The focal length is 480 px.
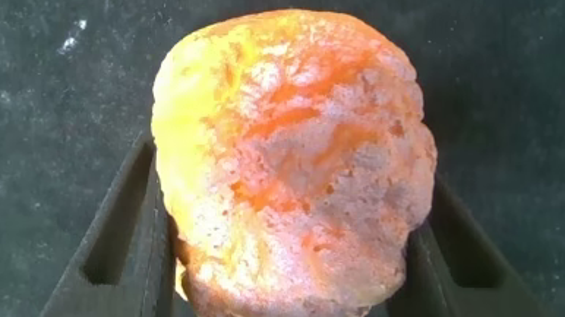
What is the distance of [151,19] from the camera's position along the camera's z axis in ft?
0.361

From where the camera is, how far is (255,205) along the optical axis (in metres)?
0.077

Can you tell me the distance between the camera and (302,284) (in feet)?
0.256

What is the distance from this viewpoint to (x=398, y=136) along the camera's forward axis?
0.264 ft

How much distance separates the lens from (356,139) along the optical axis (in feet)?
0.256

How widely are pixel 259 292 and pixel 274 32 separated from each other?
0.045 m

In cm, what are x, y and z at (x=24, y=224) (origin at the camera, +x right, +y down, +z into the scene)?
(-7.7, 2.0, 13.5)

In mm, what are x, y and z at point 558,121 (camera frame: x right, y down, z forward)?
(70, -9, 129)

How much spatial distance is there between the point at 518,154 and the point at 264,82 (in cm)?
8.5

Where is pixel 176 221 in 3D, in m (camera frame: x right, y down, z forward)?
(-0.019, 0.011, 0.085)

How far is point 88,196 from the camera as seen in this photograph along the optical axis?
13.2cm

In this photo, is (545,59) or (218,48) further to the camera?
(545,59)

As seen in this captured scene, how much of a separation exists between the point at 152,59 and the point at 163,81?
0.079 ft

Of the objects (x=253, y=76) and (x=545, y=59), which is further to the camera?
(x=545, y=59)

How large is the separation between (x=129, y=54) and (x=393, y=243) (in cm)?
7.6

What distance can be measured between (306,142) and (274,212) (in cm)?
1.2

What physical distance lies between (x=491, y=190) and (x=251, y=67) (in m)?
0.088

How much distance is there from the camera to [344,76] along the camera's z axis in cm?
8.1

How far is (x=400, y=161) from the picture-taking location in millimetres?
80

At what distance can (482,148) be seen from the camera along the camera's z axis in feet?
0.431
